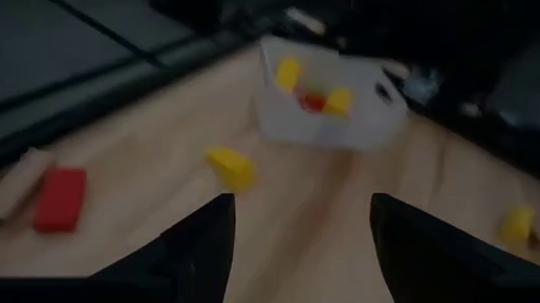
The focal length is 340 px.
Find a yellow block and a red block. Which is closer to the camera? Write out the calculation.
Yellow block: at (233, 166), depth ≈ 37.2 cm
Red block: at (65, 181), depth ≈ 30.4 cm
Compare the depths: 30.4 < 37.2
Closer: red block
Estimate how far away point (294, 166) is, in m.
0.433
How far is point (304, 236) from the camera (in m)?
0.358
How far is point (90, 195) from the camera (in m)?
0.320
